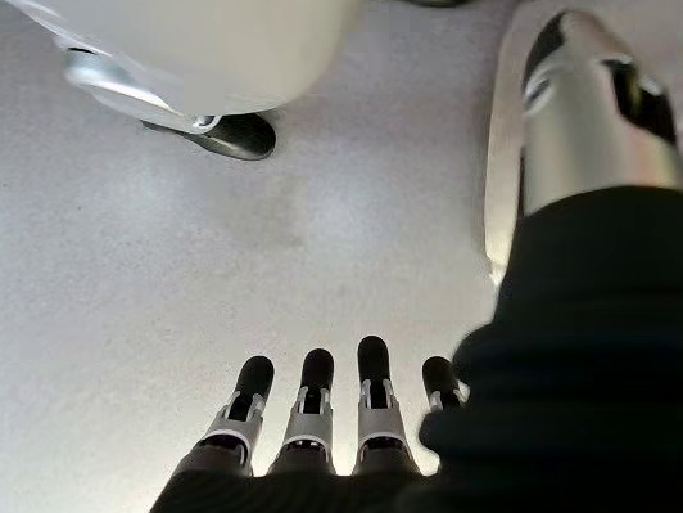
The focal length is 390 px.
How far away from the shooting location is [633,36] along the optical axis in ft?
1.102

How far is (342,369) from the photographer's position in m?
0.600

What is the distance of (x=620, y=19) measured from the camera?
0.351 m

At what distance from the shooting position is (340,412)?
1.985ft

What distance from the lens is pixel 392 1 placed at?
56.3 centimetres

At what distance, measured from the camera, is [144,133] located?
0.558 meters

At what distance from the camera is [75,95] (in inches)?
21.57

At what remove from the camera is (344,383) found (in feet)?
1.974
